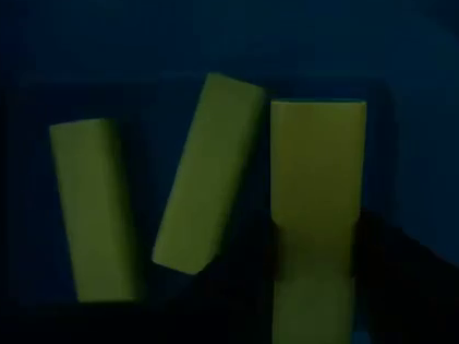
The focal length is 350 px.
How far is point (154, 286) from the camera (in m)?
0.141
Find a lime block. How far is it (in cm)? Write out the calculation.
Position in the image: (318, 162)
Endpoints: (277, 227), (354, 227)
Span in the image = 354 - 277 = 77 px
Actual span ≈ 2.1 cm
Depth = focal length · actual span / span in the image = 350 · 2.1 / 77 = 9.5 cm
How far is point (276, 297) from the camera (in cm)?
9.7
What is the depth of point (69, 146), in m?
0.125
